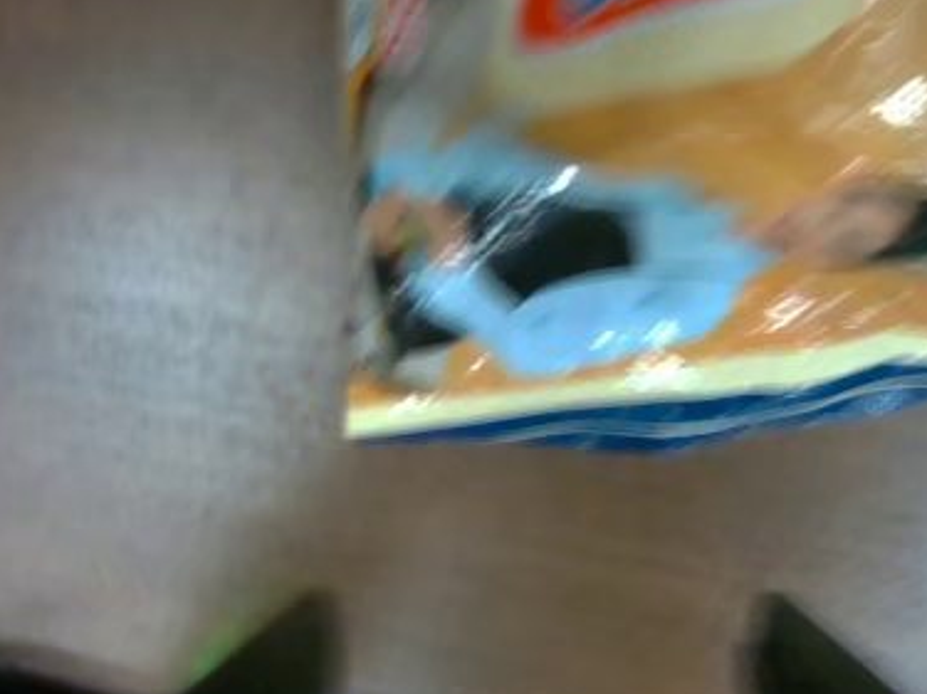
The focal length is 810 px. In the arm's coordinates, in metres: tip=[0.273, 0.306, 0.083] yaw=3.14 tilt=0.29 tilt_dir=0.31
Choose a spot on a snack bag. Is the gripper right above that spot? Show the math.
Snack bag: at (747, 183)
Spot straight below the gripper: (617, 419)
Error right in the image ~ 0.016 m
Error up in the image ~ 0.047 m
Image right, in the arm's axes = (cos(yaw), sin(yaw)) = (cos(3.14), sin(3.14)) = (-1.000, 0.002)
Image up, in the arm's axes = (-sin(yaw), cos(yaw)) = (-0.002, -1.000)
Move = error right * image right + error up * image up = 0.016 * (-1.000, 0.002) + 0.047 * (-0.002, -1.000) = (-0.016, -0.047) m
Target = tip + move = (0.273, 0.306) + (-0.016, -0.047) = (0.257, 0.259) m
Length of the move = sqrt((-0.016)**2 + (-0.047)**2) = 0.050 m
Lined up (within 0.02 m)? 0.050 >= 0.02, so no
